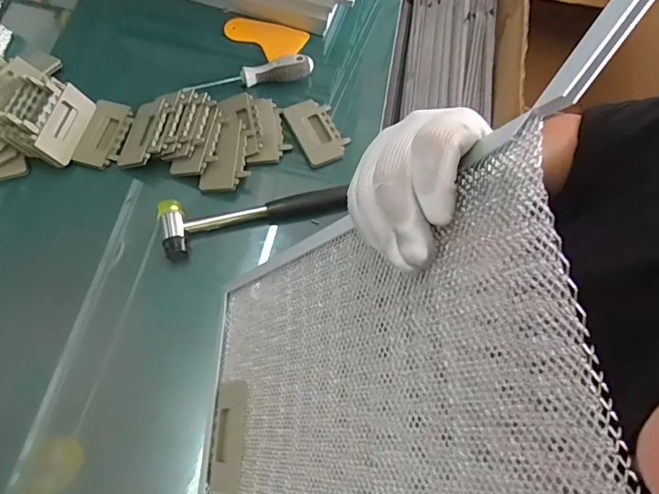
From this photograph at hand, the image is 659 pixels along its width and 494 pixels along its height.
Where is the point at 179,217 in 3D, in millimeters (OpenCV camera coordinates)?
(-155, -31, 483)

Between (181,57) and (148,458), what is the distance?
2.646 ft

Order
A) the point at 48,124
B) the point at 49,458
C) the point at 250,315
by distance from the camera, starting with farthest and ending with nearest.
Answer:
the point at 49,458, the point at 48,124, the point at 250,315

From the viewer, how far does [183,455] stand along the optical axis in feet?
3.385

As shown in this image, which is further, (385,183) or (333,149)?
(333,149)

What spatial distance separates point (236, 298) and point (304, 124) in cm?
22.9

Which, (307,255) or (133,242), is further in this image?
(133,242)

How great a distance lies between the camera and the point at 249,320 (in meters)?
0.421

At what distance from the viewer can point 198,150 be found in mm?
508

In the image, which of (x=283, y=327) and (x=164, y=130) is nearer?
(x=283, y=327)

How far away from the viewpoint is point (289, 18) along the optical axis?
2.022ft

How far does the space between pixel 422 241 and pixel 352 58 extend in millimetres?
671

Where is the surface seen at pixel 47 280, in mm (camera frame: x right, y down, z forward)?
(-562, 66, 917)

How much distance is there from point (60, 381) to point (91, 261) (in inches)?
9.74

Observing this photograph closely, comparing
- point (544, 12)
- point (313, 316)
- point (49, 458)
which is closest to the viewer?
point (313, 316)

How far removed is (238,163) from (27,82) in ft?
0.801

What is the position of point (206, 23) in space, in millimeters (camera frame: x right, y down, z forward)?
(-172, -312, 652)

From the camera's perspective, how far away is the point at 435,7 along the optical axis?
85.4cm

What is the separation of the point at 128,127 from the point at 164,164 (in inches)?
2.38

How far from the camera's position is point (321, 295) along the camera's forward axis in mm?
346

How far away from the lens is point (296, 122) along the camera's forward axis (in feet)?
1.828

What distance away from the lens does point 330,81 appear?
0.706 meters

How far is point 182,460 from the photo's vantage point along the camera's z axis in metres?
1.027
